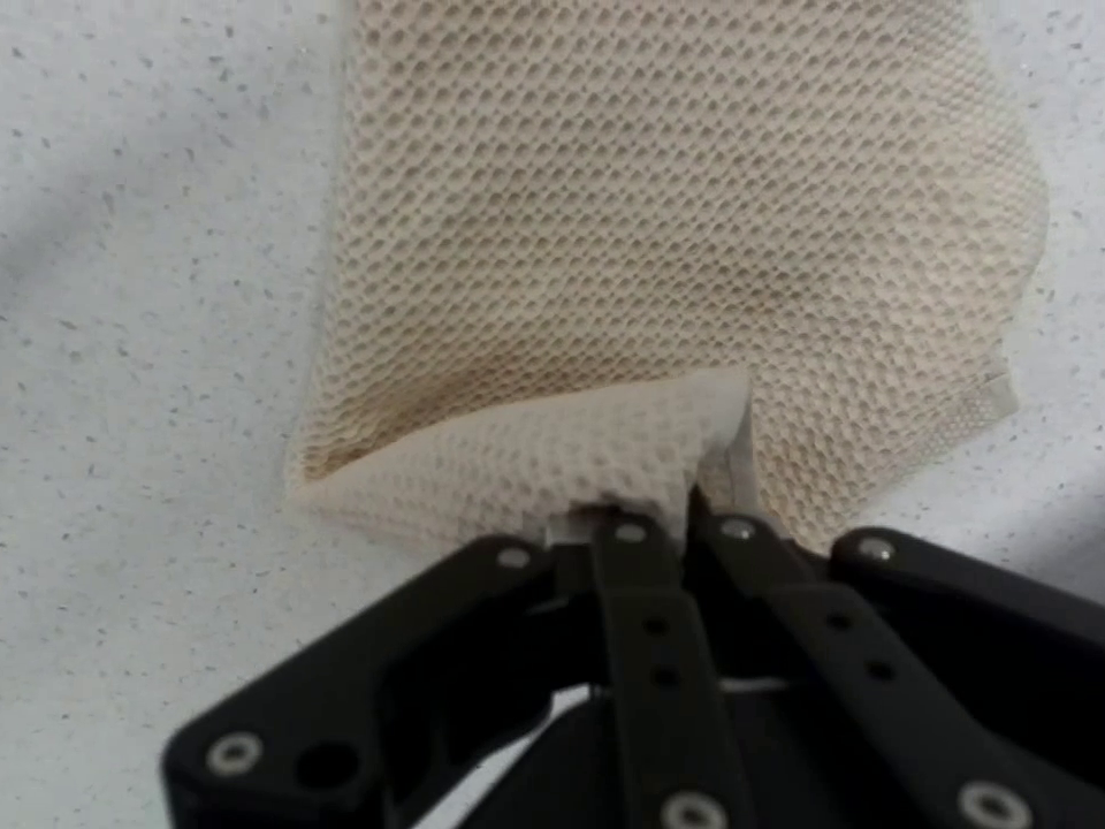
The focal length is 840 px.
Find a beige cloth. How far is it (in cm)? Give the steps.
Position in the image: (668, 188)
Endpoints: (334, 273), (1028, 273)
Span in pixels = 1028 - 334 = 694 px
True span ≈ 18.8 cm
Depth = focal length · true span / span in pixels = 840 · 18.8 / 694 = 22.8 cm
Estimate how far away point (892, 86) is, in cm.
21.6
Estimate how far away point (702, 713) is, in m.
0.082
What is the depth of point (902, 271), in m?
0.232
